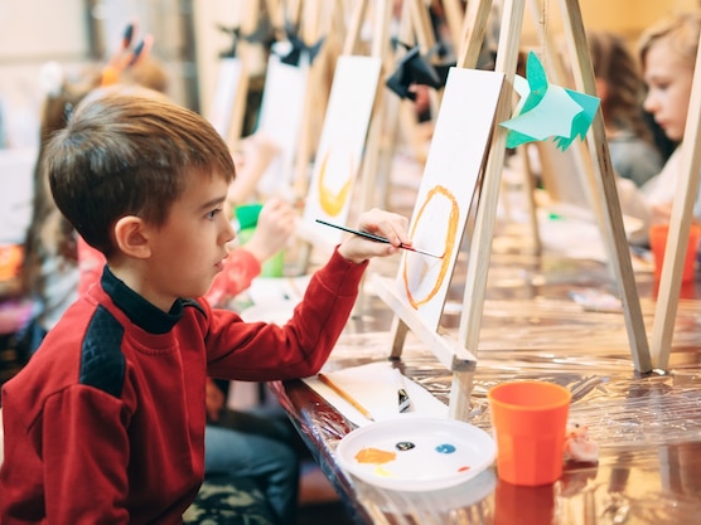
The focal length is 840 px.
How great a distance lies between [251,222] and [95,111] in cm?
93

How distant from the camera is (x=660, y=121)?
242 centimetres

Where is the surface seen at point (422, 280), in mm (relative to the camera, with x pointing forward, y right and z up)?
(1285, 110, -27)

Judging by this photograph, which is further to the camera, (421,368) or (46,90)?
(46,90)

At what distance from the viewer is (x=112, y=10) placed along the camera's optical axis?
3595 mm

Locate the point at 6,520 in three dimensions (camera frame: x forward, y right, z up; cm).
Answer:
(108, -44, -33)

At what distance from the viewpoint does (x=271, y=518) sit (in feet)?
5.32

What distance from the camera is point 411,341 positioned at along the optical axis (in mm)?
1582

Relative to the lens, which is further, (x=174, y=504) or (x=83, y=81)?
(x=83, y=81)

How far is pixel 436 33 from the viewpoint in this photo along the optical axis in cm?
221

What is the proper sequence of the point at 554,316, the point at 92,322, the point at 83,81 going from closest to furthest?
the point at 92,322, the point at 554,316, the point at 83,81

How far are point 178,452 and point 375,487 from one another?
30 cm

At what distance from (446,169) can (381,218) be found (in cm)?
13

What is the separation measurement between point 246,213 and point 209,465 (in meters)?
0.60

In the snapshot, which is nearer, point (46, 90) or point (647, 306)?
point (647, 306)

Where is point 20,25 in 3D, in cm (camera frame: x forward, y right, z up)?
(347, -135, 97)

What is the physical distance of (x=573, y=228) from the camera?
249 cm

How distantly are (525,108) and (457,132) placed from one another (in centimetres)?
13

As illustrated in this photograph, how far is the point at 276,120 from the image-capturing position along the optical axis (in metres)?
2.57

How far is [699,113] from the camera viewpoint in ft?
4.35

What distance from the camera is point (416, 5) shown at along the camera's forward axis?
1876 millimetres

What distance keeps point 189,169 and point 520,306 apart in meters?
0.93

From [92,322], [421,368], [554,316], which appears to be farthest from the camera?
[554,316]
